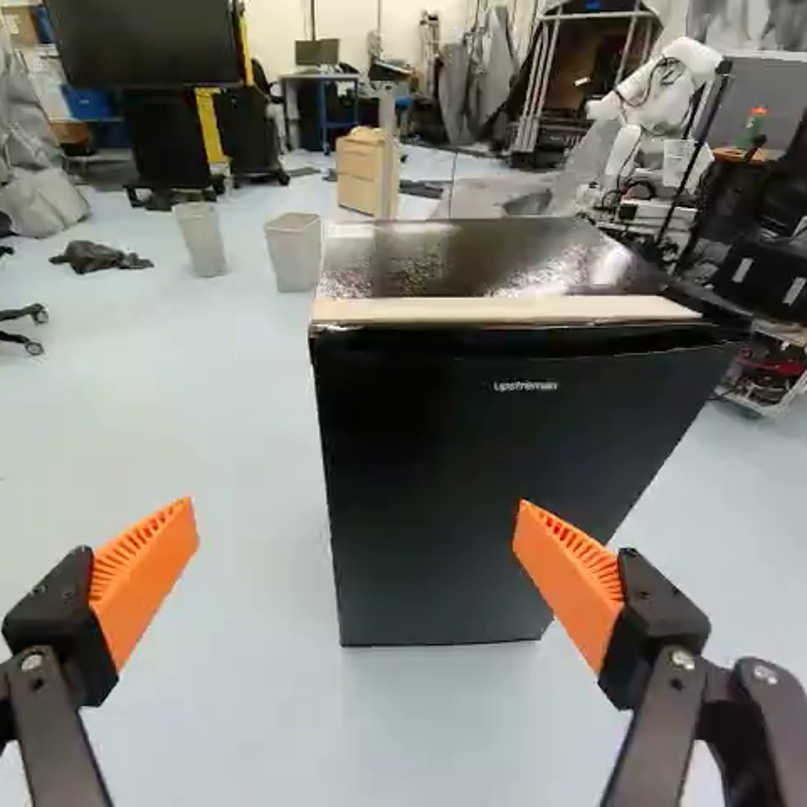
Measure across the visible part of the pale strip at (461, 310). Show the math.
Actual size ≈ 41.9 cm
Edges: (313, 310), (691, 310)
Size in the image = 691 − 313 = 378 px
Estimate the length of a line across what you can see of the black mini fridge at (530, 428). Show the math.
Actual size ≈ 45.3 cm
Edges: (320, 436), (691, 422)
Size in the image = √((691 − 320)² + (436 − 422)²) = 371 px
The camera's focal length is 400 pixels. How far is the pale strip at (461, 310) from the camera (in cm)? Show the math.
Depth = focal length × actual size ÷ size in the image = 400 × 41.9 ÷ 378 = 44.3 cm
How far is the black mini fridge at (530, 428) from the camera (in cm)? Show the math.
Depth = focal length × actual size ÷ size in the image = 400 × 45.3 ÷ 371 = 48.8 cm
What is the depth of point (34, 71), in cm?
374.5
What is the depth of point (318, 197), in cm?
424.6
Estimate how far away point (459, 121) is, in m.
6.753
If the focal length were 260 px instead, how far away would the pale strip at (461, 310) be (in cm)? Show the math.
Depth = focal length × actual size ÷ size in the image = 260 × 41.9 ÷ 378 = 28.8 cm
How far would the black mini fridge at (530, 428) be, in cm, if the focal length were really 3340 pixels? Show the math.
Depth = focal length × actual size ÷ size in the image = 3340 × 45.3 ÷ 371 = 407.8 cm
